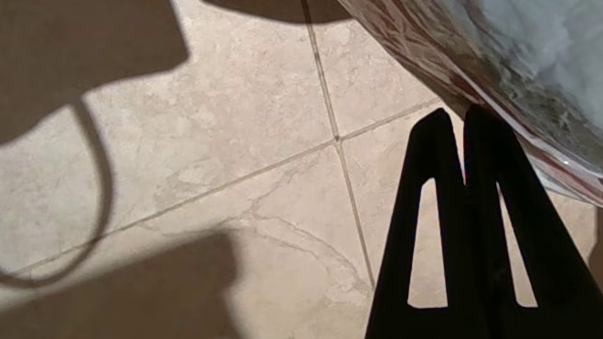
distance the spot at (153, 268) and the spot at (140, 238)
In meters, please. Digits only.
0.023
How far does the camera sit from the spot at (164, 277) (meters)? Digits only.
0.383
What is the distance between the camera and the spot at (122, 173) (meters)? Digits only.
0.345
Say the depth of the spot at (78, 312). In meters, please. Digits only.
0.371
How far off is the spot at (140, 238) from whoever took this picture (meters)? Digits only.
0.366
